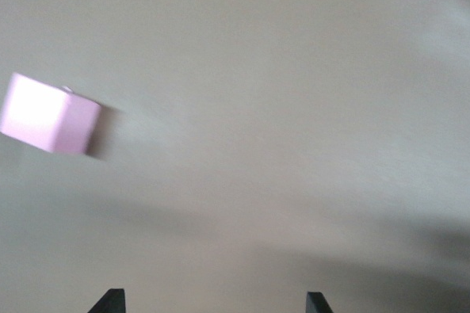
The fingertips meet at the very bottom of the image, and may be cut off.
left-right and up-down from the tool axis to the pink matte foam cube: 179 millimeters left / 123 millimeters up
